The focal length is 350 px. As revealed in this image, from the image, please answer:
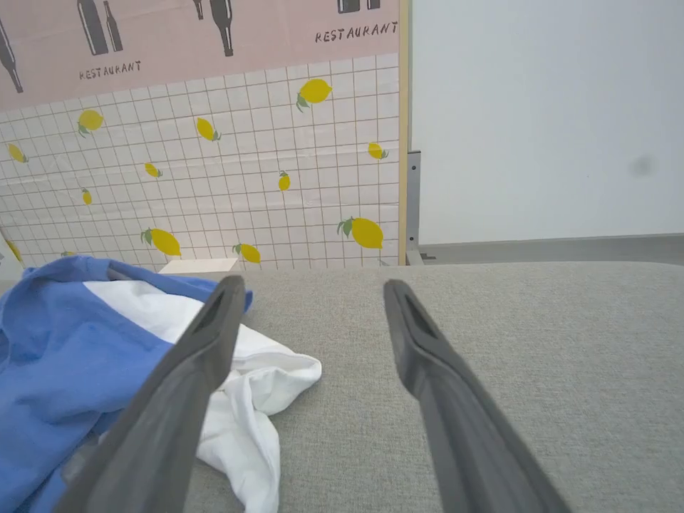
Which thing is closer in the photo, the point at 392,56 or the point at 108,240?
the point at 392,56

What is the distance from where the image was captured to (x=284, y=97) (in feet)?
2.591

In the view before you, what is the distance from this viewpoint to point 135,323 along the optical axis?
0.218 meters

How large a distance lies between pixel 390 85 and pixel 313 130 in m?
0.192

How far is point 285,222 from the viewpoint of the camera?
36.34 inches

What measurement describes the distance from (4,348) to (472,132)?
1016mm

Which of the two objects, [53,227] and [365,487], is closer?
[365,487]

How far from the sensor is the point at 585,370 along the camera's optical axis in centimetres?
27.0

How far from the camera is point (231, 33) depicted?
73.5 cm

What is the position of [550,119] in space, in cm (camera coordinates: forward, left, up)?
(93.7, -52.2, 34.6)

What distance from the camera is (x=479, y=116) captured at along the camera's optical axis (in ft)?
3.083

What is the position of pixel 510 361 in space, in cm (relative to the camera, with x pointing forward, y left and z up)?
(27.5, -12.4, -7.8)

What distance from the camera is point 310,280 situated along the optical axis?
41.3 cm

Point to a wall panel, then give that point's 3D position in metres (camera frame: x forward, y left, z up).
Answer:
[244,179], at (0.876, 0.248, 0.197)

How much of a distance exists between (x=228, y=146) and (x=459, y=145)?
60.3 cm

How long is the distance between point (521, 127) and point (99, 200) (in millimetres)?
1151

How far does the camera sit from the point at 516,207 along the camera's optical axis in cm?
104.2
